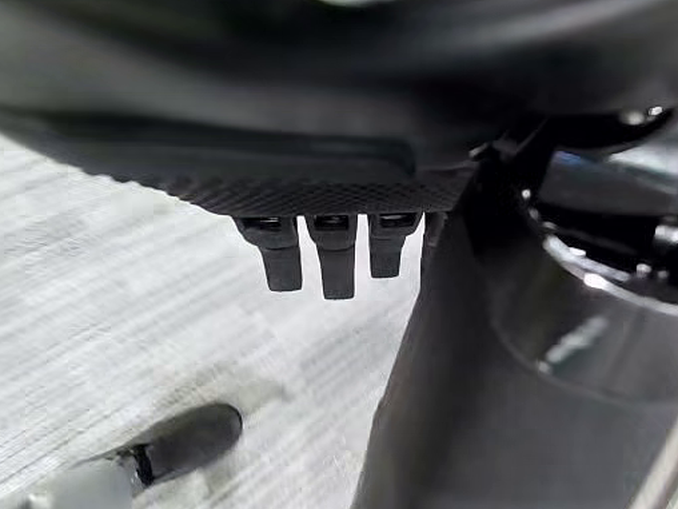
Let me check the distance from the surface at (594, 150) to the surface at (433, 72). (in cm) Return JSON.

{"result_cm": 3.0}

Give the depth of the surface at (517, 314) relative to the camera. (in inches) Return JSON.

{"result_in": 2.6}

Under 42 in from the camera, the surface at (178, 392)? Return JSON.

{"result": true}

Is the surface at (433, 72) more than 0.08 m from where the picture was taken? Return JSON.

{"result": false}

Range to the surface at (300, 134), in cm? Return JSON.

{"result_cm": 6.6}

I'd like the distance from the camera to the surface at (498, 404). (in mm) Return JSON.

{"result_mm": 73}

